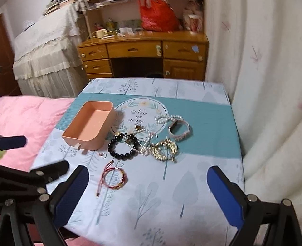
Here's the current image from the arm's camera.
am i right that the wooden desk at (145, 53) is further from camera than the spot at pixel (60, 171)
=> yes
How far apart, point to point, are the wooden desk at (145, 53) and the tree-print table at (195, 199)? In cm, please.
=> About 109.1 cm.
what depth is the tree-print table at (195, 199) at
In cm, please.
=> 29.1 cm.
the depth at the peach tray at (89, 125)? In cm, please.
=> The peach tray at (89, 125) sits about 47.8 cm away.
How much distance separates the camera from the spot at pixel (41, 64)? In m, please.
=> It's about 1.243 m away.
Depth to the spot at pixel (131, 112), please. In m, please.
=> 0.506 m, roughly.
